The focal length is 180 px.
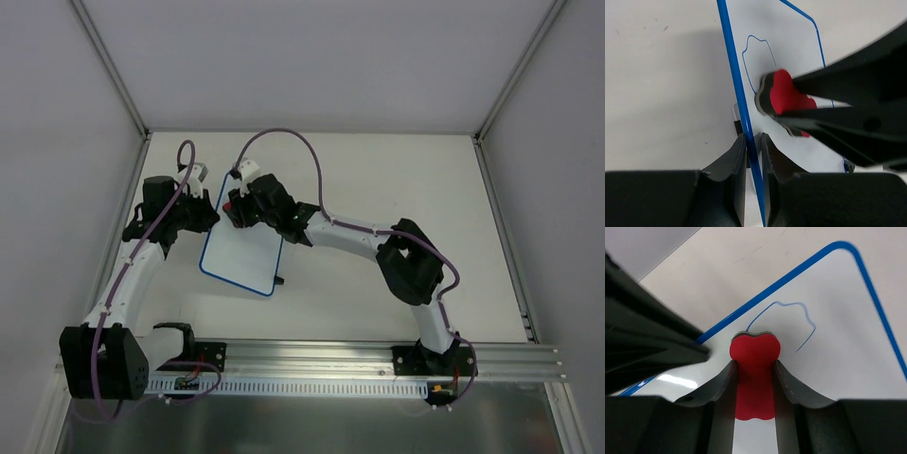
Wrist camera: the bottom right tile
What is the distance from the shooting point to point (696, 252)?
39.1 centimetres

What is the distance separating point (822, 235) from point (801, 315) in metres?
0.258

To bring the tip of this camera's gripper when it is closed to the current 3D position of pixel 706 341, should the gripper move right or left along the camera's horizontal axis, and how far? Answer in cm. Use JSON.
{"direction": "left", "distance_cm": 4.0}

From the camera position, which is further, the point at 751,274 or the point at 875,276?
the point at 751,274

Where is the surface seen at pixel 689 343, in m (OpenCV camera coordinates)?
(-0.048, 0.000, 0.132)

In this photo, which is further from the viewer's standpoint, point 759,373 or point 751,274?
point 751,274

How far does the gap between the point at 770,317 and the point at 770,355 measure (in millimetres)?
33

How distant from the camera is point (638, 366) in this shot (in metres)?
0.124

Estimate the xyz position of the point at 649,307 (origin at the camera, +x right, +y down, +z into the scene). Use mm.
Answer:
(-66, -22, 113)

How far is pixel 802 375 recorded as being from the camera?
0.174 m

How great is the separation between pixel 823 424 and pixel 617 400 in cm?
4.4

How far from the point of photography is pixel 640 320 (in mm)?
99

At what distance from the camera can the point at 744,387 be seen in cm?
14.7

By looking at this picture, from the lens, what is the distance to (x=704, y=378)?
16.3 cm

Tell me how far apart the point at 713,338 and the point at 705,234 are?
347mm

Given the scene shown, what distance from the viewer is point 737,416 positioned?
0.495ft

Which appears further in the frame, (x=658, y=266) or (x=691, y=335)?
(x=658, y=266)

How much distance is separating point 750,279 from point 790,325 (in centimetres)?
21.2

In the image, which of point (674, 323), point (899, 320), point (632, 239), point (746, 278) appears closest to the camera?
point (674, 323)

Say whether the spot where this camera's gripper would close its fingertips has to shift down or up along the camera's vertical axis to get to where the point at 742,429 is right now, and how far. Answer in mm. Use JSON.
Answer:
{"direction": "down", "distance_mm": 67}

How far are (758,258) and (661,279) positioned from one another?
0.702 feet

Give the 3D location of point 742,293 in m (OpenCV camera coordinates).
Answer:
(-0.026, -0.090, 0.336)

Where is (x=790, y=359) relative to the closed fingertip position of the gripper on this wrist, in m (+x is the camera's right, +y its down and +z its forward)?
(0.032, -0.003, 0.017)

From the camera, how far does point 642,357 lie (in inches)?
4.47

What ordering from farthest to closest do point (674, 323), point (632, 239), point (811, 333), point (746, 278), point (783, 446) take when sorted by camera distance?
point (632, 239) > point (746, 278) > point (811, 333) > point (674, 323) > point (783, 446)

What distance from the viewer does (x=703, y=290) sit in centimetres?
35.8

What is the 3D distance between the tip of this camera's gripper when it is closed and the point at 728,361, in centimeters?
2.5
